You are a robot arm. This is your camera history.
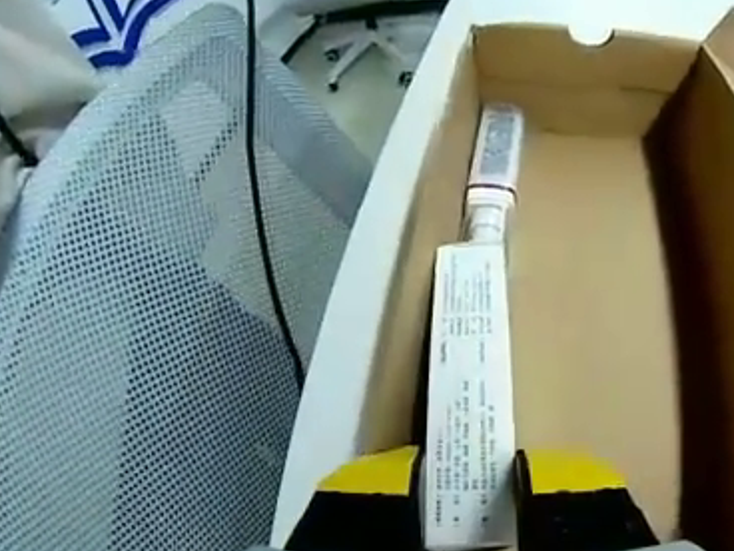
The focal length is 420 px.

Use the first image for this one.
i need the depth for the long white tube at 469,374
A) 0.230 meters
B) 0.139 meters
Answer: B) 0.139 meters
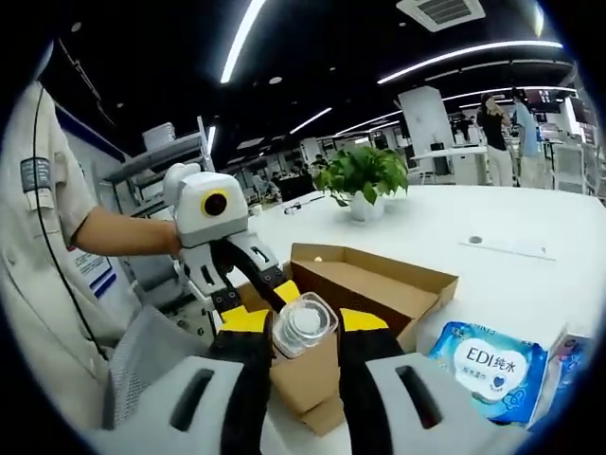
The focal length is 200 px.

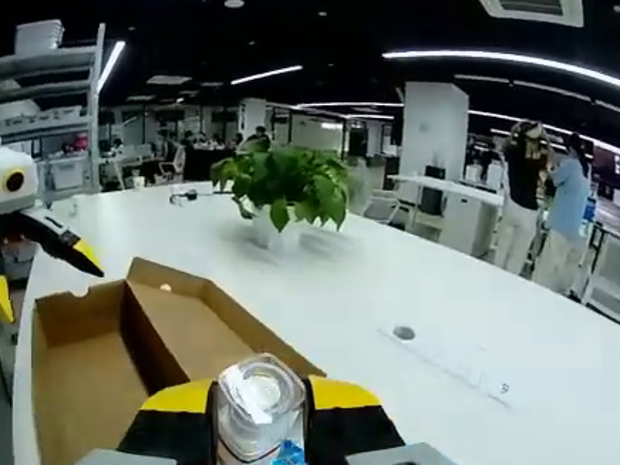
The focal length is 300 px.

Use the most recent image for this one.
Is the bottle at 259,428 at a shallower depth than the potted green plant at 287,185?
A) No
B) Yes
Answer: B) Yes
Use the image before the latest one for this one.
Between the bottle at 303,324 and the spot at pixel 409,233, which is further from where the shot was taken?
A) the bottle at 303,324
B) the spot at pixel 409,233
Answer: B) the spot at pixel 409,233
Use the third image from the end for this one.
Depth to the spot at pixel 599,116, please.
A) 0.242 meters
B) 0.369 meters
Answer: A) 0.242 meters
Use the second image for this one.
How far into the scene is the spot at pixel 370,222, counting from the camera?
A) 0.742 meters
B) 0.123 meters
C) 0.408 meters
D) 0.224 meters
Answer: A) 0.742 meters
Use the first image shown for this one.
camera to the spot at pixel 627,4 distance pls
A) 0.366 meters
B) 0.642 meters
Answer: A) 0.366 meters
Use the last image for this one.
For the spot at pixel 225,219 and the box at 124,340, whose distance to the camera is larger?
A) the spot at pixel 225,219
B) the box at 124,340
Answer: A) the spot at pixel 225,219
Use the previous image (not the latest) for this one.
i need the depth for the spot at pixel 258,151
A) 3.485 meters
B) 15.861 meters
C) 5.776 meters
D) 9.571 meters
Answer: C) 5.776 meters
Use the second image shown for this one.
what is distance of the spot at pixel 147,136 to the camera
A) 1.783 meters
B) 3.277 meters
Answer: A) 1.783 meters
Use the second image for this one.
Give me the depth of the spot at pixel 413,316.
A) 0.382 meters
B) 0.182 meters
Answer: B) 0.182 meters
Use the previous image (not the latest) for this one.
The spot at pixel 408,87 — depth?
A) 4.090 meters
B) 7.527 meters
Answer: A) 4.090 meters
